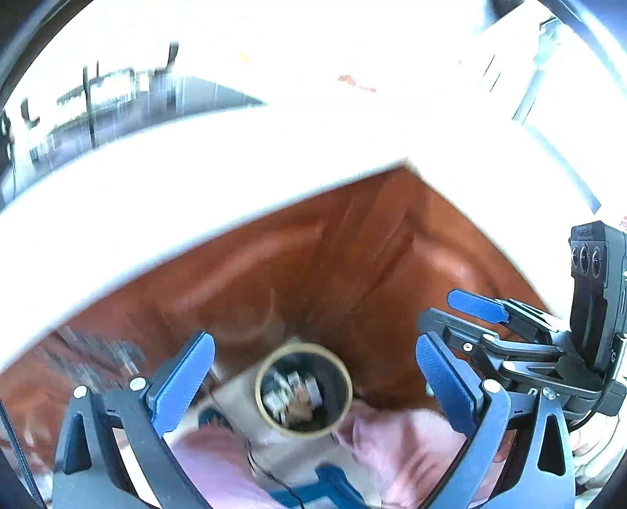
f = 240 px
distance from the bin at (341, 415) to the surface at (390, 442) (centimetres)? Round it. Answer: 14
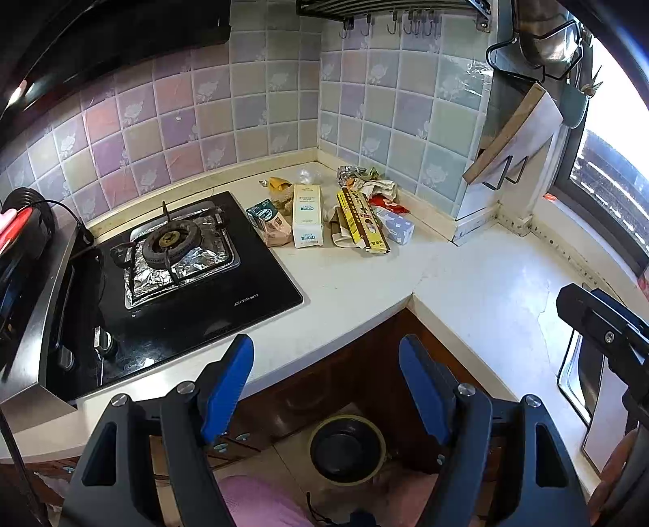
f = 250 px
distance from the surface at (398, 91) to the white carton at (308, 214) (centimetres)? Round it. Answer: 35
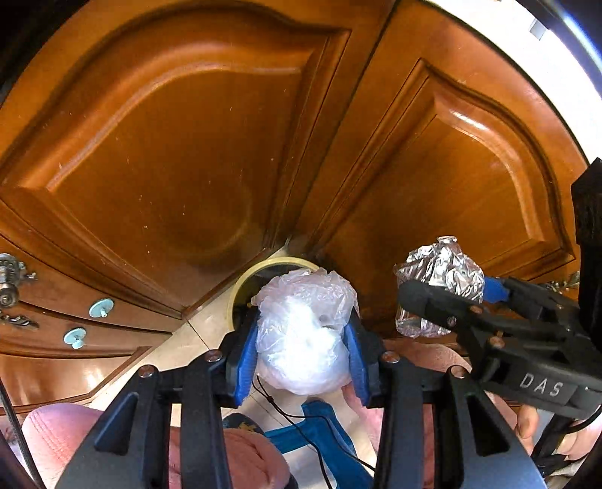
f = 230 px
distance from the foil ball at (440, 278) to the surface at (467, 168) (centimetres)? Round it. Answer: 14
